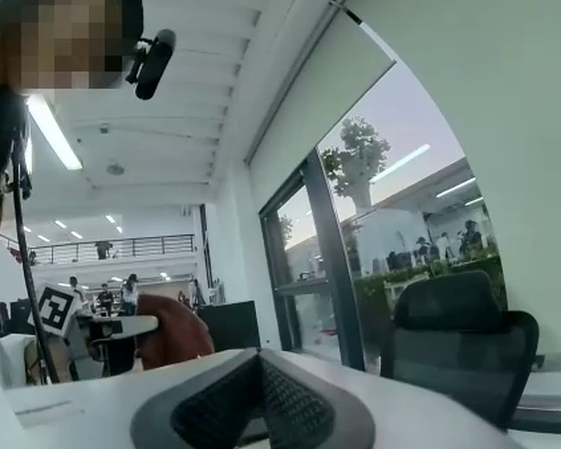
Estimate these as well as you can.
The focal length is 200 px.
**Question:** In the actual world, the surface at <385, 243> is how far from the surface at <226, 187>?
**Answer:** 2.03 m

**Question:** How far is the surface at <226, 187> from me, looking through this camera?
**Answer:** 2.49 m

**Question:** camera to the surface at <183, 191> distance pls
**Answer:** 3.01 m

